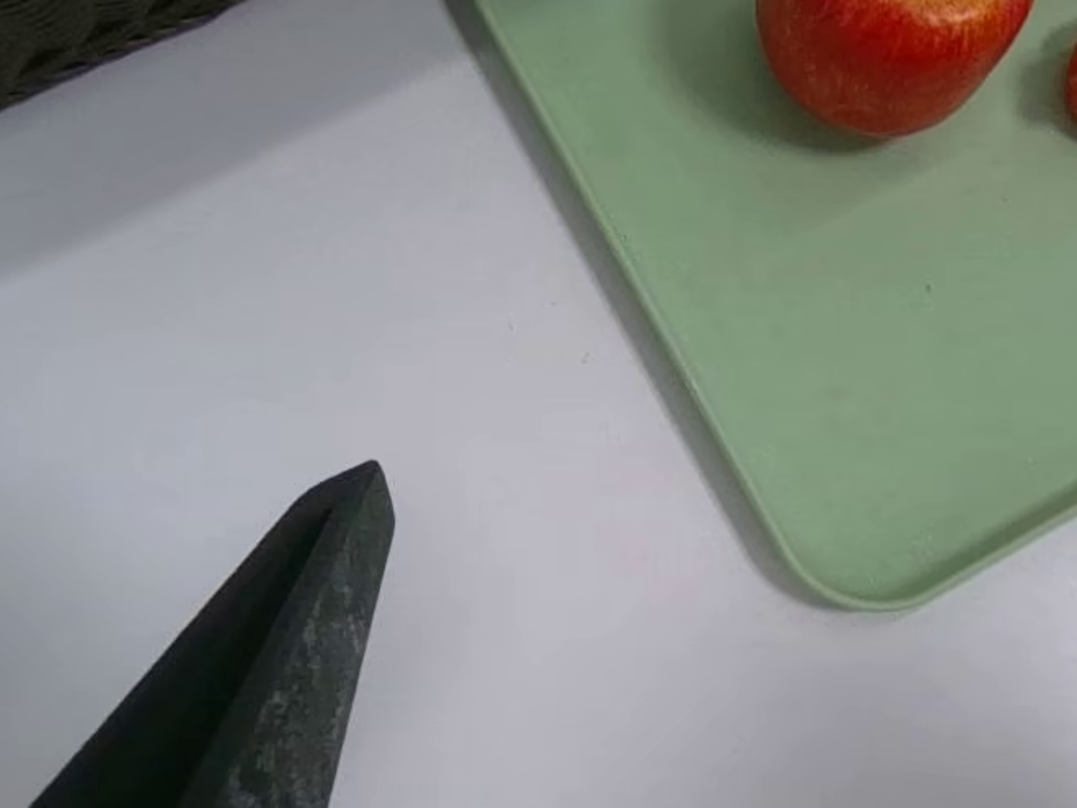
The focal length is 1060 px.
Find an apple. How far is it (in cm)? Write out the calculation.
Pixel: (890, 23)
Edges: (762, 42), (1012, 42)
Size in the image = 1012 - 762 = 250 px
Actual size ≈ 7.1 cm
Distance from the camera = focal length × actual size / size in the image = 1060 × 7.1 / 250 = 30.1 cm
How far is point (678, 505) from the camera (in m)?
0.329
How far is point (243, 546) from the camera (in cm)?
31.4
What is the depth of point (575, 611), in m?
0.321
